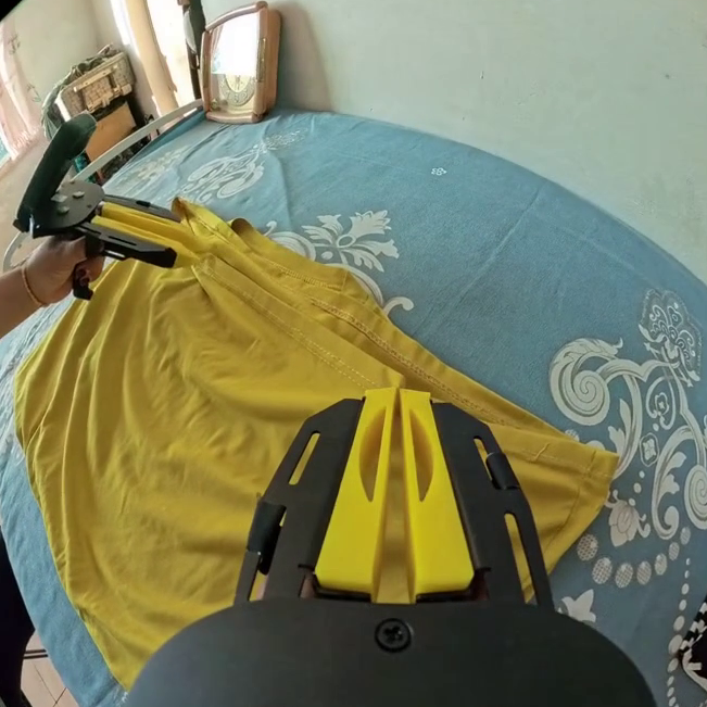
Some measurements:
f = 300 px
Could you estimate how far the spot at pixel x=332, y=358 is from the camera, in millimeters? 315 mm
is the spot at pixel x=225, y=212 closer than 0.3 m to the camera no
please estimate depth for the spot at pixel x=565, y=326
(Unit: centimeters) 32 cm
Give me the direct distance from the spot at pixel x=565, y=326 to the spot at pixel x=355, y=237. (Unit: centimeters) 31 cm
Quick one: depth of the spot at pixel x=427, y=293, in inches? 14 in
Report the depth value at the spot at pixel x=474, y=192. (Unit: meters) 0.46 m
